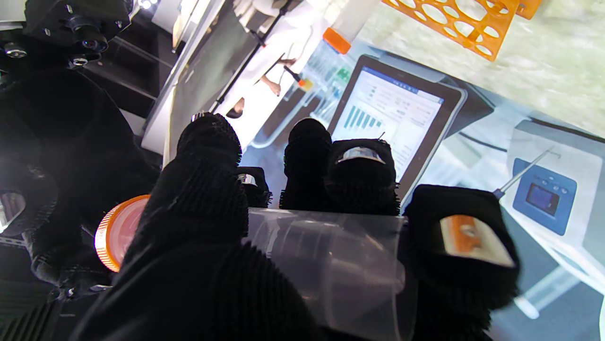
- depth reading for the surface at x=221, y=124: 102 mm
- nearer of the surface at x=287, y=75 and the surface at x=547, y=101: The surface at x=547, y=101
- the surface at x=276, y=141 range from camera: 1048 mm
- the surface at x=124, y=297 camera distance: 52 mm
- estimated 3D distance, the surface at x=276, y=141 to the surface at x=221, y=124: 953 mm
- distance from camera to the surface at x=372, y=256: 75 mm
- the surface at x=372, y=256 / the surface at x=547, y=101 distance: 431 mm
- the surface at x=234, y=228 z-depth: 71 mm
